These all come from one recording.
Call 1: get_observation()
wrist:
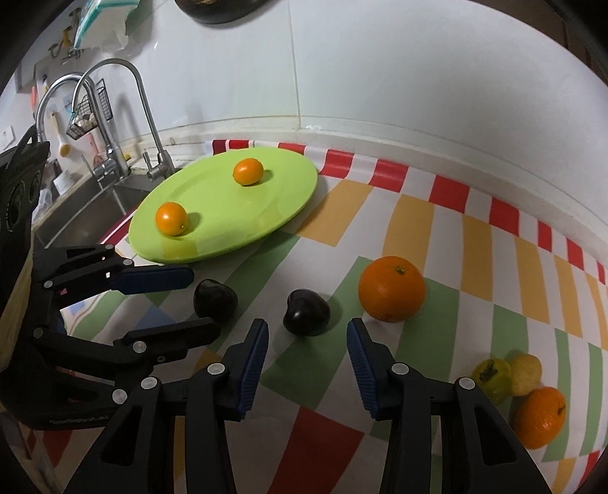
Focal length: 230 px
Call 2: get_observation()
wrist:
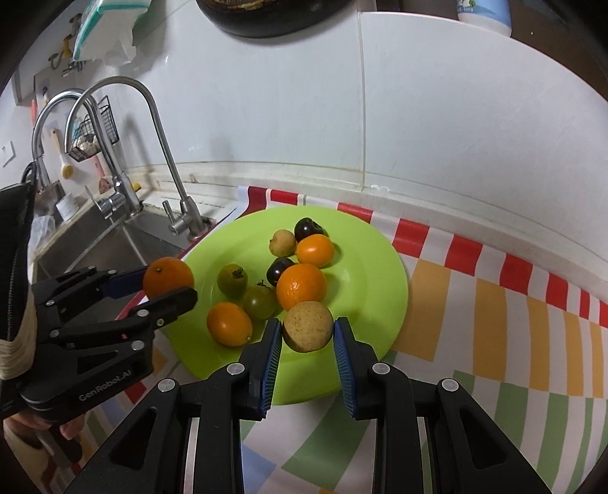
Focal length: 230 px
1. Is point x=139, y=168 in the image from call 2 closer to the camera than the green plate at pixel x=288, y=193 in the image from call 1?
No.
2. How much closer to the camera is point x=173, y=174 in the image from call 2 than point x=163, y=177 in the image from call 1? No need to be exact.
0.08 m.
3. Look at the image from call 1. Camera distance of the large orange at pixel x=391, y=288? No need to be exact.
0.12 m.
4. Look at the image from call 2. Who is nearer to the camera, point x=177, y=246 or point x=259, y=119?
Point x=259, y=119.
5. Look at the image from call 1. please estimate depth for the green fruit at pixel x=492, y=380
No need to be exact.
0.08 m.
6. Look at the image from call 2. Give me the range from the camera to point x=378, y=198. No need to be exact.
0.25 m.
